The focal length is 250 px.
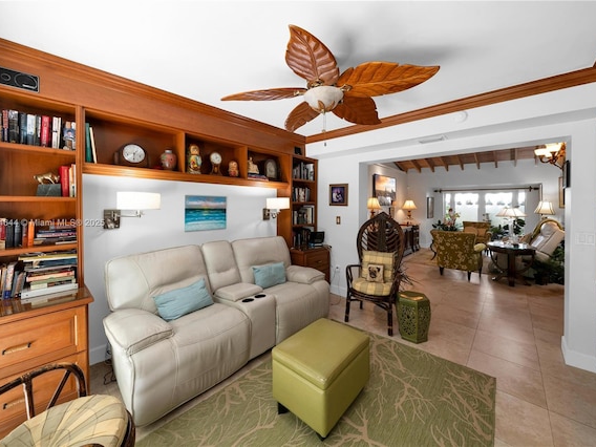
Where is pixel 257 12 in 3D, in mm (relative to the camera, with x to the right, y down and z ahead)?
(-231, -1229, 1465)

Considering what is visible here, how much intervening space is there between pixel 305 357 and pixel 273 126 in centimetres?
292

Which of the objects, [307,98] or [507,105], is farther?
[507,105]

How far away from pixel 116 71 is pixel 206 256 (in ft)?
5.95

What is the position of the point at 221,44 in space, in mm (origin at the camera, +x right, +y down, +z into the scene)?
(-523, -1241, 1757)

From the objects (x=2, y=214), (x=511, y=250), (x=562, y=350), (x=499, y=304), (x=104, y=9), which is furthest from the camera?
(x=511, y=250)

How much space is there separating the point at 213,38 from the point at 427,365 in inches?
124

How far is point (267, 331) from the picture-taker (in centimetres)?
244

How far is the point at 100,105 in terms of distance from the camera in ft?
7.19

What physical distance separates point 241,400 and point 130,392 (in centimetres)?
75

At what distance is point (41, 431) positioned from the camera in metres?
1.15

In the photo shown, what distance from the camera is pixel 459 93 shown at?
7.88ft

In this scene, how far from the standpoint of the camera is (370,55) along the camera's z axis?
183cm

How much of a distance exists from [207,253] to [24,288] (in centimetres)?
134

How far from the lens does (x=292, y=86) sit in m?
2.35

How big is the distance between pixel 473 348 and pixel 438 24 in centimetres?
288

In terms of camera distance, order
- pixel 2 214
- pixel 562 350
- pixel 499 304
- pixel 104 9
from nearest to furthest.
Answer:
1. pixel 104 9
2. pixel 2 214
3. pixel 562 350
4. pixel 499 304

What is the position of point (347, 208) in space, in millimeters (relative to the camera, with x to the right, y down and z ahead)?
(811, -245, 4001)

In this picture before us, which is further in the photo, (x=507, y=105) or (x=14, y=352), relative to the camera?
(x=507, y=105)

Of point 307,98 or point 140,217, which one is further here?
point 140,217

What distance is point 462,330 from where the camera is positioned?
291cm

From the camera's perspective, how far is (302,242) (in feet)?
13.8

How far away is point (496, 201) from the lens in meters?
7.71
